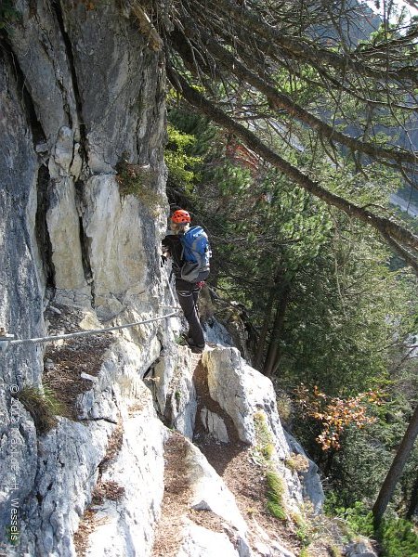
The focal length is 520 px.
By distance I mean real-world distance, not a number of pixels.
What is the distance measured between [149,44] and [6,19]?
1.83m

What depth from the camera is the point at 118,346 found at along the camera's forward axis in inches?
231

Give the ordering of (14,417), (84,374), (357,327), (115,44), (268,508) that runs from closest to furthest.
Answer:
(14,417)
(84,374)
(115,44)
(268,508)
(357,327)

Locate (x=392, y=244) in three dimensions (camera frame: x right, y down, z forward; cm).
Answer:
(207, -38, 586)

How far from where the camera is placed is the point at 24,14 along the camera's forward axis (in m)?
5.08

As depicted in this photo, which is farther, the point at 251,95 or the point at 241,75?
the point at 251,95

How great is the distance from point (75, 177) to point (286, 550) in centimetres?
531

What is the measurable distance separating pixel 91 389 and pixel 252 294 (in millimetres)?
9794

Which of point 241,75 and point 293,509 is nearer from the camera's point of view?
point 241,75

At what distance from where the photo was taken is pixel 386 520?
503 inches

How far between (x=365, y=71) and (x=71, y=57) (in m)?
3.15

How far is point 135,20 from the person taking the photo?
19.9 ft

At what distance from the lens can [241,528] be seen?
5816mm

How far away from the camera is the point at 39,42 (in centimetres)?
528

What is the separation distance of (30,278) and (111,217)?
184cm

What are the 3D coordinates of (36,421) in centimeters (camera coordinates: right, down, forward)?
(-136, 113, 409)

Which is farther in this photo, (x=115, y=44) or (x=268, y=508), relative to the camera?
(x=268, y=508)

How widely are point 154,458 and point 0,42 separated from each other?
4.51 meters

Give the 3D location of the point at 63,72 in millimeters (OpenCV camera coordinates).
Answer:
(-1561, -2210, 5582)

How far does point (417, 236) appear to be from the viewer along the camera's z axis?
5.75m

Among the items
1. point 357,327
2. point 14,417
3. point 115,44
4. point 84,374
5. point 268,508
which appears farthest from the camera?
point 357,327

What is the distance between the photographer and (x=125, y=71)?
6125 mm

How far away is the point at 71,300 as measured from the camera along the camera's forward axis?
597cm
